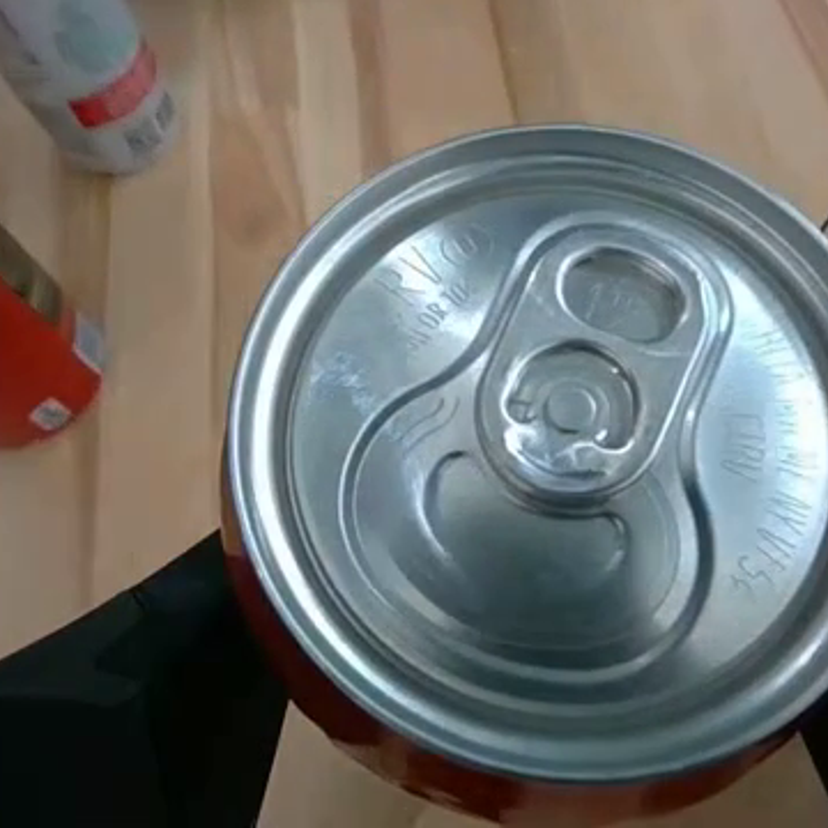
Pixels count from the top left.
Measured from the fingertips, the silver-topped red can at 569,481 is 1.8 inches away.
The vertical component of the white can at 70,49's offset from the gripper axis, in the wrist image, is 3.3 inches up.
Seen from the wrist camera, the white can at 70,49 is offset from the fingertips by 6.4 inches left.
